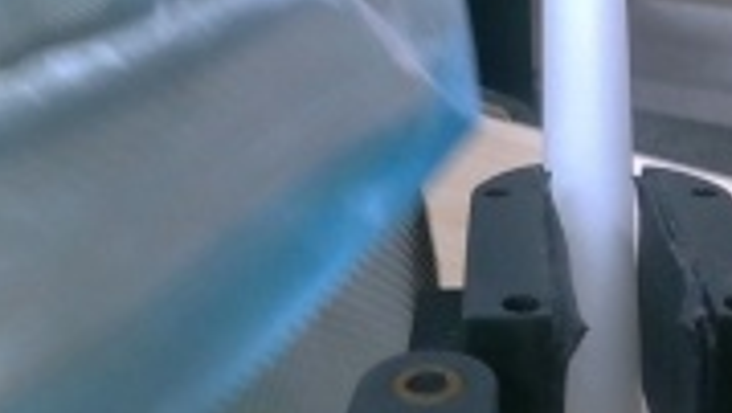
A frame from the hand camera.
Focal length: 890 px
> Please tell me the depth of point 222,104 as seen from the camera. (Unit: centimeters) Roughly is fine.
17
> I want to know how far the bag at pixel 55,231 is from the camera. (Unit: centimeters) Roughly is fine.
16
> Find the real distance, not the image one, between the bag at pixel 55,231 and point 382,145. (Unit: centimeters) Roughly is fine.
6
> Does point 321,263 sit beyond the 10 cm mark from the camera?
yes
